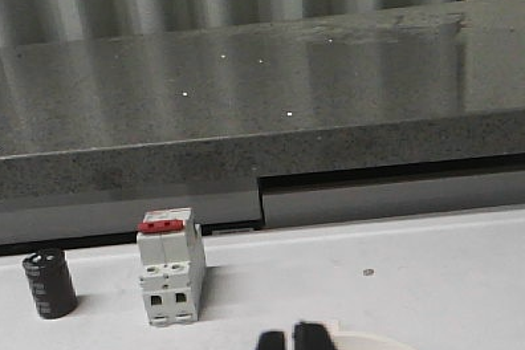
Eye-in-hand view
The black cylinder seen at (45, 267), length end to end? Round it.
approximately 2 inches
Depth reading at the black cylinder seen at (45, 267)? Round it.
approximately 19 inches
